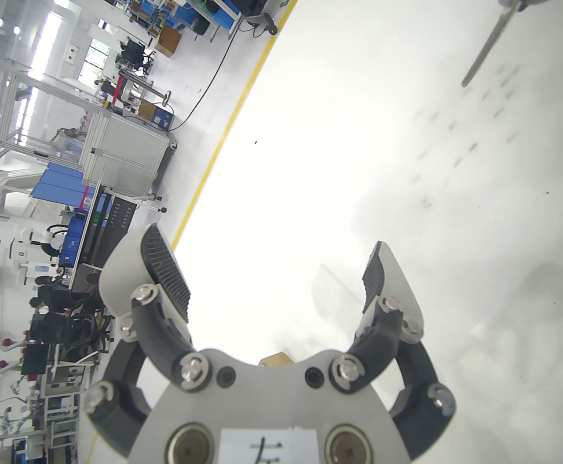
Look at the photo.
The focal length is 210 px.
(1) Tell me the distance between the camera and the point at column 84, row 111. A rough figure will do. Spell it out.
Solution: Two hundred thirty centimetres
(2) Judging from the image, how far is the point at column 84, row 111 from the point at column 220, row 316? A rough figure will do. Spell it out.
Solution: Three hundred thirty centimetres
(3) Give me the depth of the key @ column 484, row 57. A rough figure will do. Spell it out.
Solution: Fourteen centimetres
